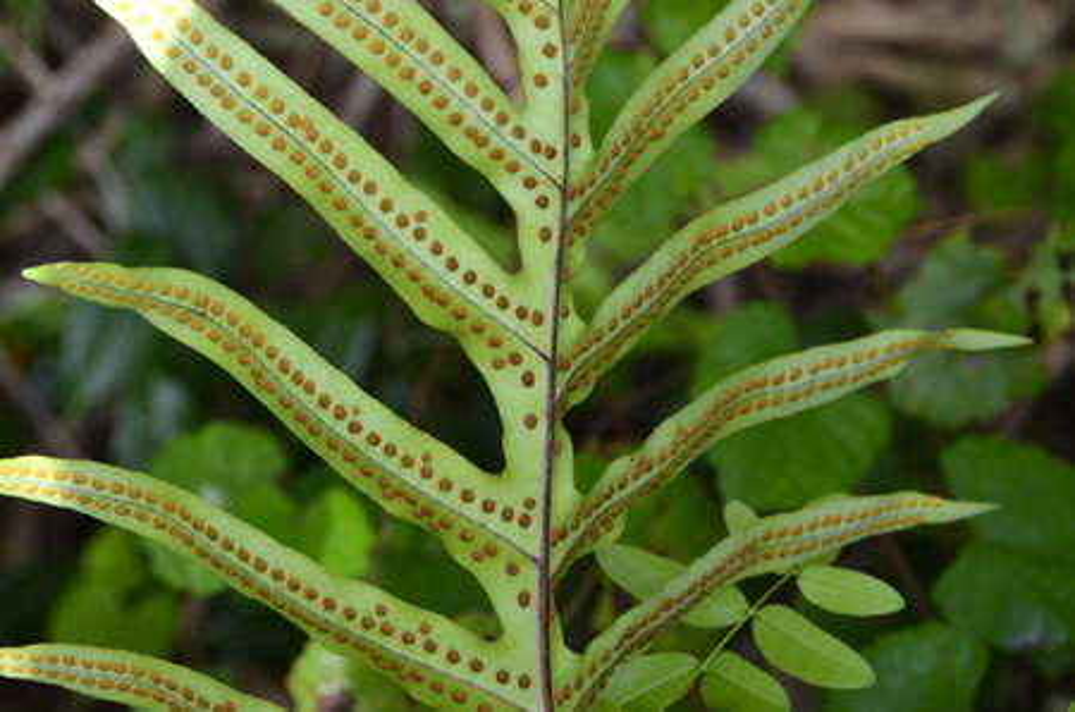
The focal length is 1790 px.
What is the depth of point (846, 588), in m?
0.343
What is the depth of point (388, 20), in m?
0.316
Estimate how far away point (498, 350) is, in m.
0.331
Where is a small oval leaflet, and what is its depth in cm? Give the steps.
Pixel: (808, 651)
Opposite edges: (756, 620), (870, 684)
Size in pixels = sqrt((870 - 756)^2 + (684 - 620)^2) = 131 px
True size: about 2.5 cm
Depth = focal length * true size / size in pixels = 1790 * 2.5 / 131 = 34.2 cm
